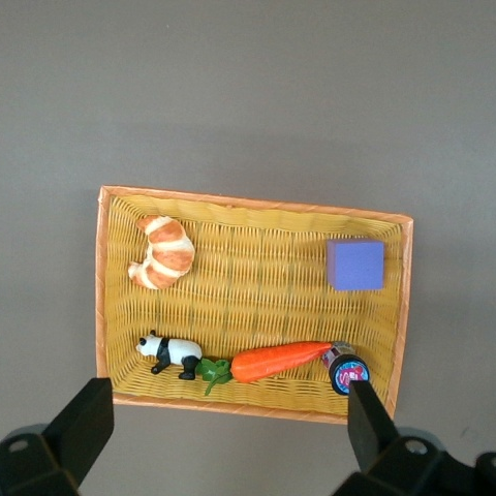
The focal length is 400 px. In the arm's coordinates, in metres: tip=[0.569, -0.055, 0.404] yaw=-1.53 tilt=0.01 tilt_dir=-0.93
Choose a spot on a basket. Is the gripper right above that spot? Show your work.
Basket: at (255, 289)
Where the gripper would land: (245, 273)
Error right in the image: about 0.013 m
Error up in the image: about -0.024 m
Image right, in the arm's axes = (cos(yaw), sin(yaw)) = (cos(-1.53), sin(-1.53)) = (0.041, -0.999)
Image up, in the arm's axes = (-sin(yaw), cos(yaw)) = (0.999, 0.041)
Move = error right * image right + error up * image up = 0.013 * (0.041, -0.999) + (-0.024) * (0.999, 0.041) = (-0.023, -0.014) m
Goal = tip + move = (0.569, -0.055) + (-0.023, -0.014) = (0.546, -0.069) m
Distance to move = sqrt((-0.023)^2 + (-0.014)^2) = 0.027 m
Lined up (within 0.02 m)? 0.027 >= 0.02, so no
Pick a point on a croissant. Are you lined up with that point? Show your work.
Croissant: at (171, 250)
Where the gripper would land: (245, 273)
Error right in the image: about -0.094 m
Error up in the image: about 0.038 m
Image right, in the arm's axes = (cos(yaw), sin(yaw)) = (cos(-1.53), sin(-1.53)) = (0.041, -0.999)
Image up, in the arm's axes = (-sin(yaw), cos(yaw)) = (0.999, 0.041)
Move = error right * image right + error up * image up = -0.094 * (0.041, -0.999) + 0.038 * (0.999, 0.041) = (0.034, 0.095) m
Goal = tip + move = (0.569, -0.055) + (0.034, 0.095) = (0.603, 0.040) m
Distance to move = sqrt(0.034^2 + 0.095^2) = 0.101 m
Lined up (within 0.02 m)? 0.101 >= 0.02, so no
